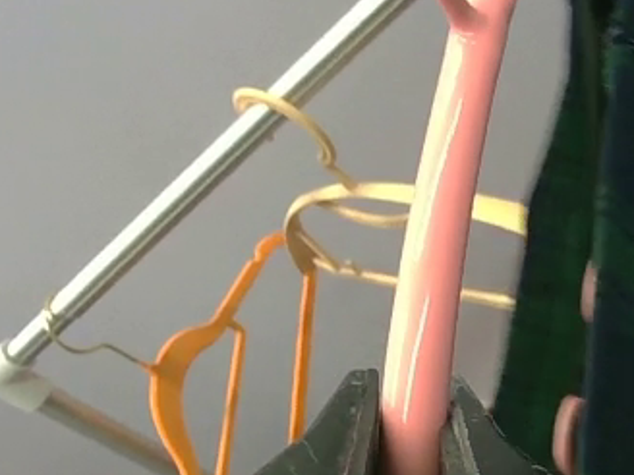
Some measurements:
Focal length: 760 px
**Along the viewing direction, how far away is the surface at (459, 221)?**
About 12.7 cm.

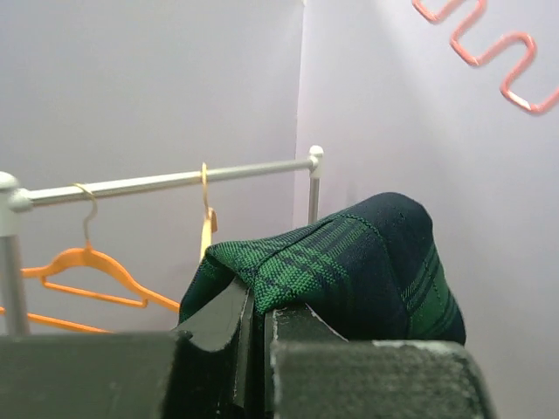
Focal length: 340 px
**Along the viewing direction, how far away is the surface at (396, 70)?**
About 68.1 cm.

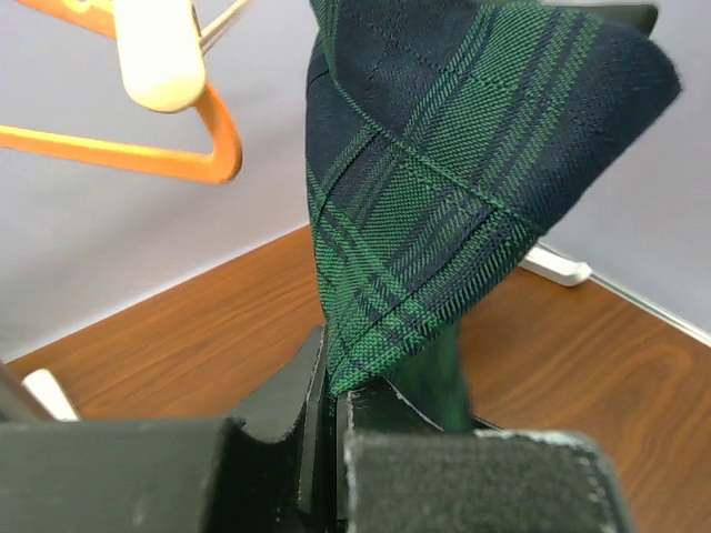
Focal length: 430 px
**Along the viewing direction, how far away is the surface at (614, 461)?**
About 39.9 cm.

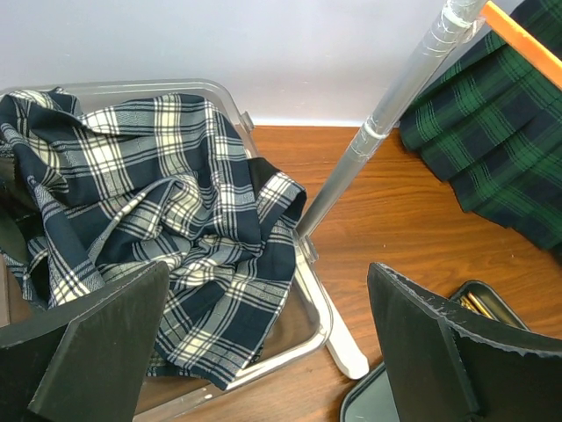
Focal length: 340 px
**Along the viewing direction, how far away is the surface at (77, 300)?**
About 9.7 cm.

